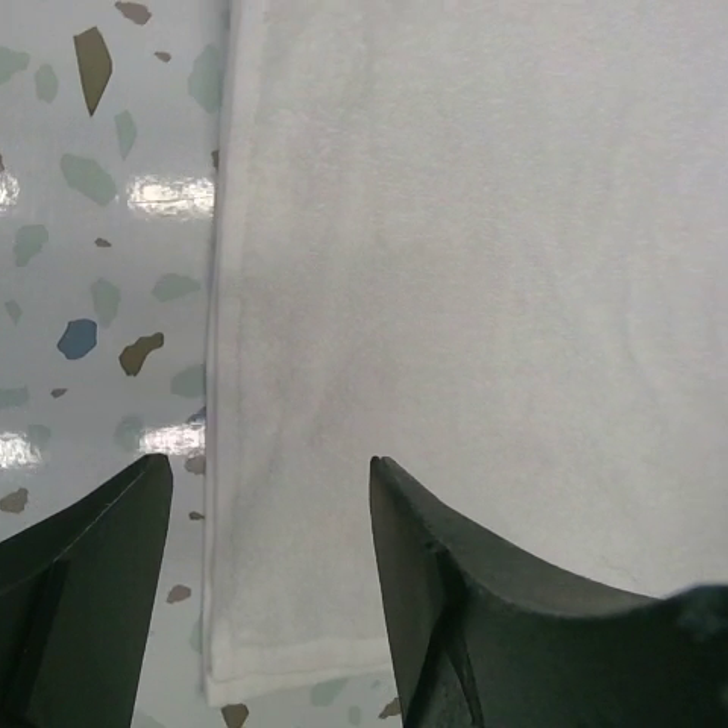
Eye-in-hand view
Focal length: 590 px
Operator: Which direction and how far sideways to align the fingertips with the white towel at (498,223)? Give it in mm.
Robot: 93 millimeters to the right
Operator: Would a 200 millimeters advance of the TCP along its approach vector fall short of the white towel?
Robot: no
